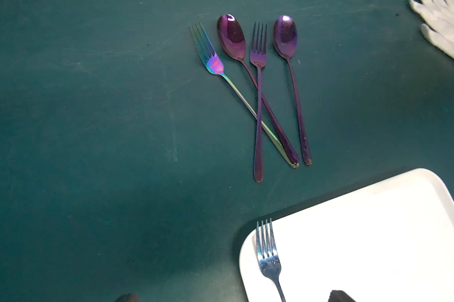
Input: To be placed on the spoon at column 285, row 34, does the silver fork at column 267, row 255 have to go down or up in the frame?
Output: Up.
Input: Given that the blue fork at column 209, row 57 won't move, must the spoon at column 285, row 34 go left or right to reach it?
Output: Left.
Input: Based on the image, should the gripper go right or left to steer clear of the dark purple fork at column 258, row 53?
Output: Left.
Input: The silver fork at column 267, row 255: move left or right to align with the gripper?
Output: Left.
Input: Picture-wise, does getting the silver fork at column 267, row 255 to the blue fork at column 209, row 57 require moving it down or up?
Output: Up.
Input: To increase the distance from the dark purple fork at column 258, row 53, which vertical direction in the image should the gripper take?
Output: Down.
